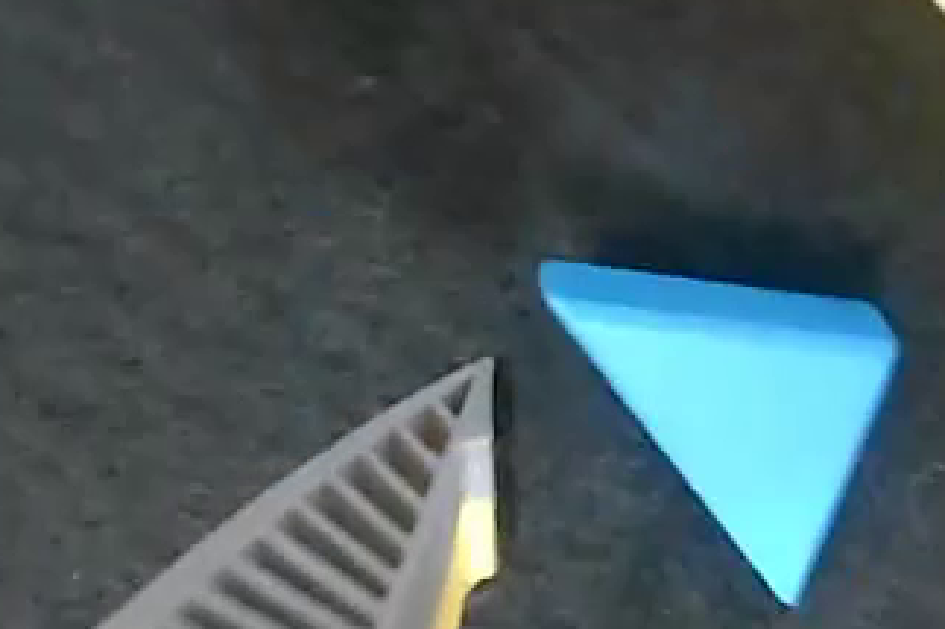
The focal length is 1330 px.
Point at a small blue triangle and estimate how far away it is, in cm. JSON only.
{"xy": [750, 384], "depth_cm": 12.5}
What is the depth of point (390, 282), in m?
0.132
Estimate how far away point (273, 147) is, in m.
0.126
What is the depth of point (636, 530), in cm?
14.4
